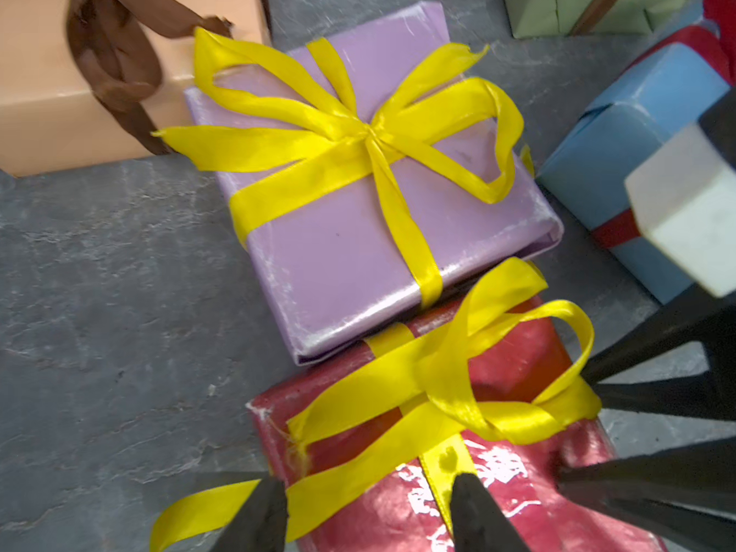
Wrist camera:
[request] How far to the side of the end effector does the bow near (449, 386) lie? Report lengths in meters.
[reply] Right 0.03 m
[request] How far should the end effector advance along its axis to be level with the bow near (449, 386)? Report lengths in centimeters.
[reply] 4 cm
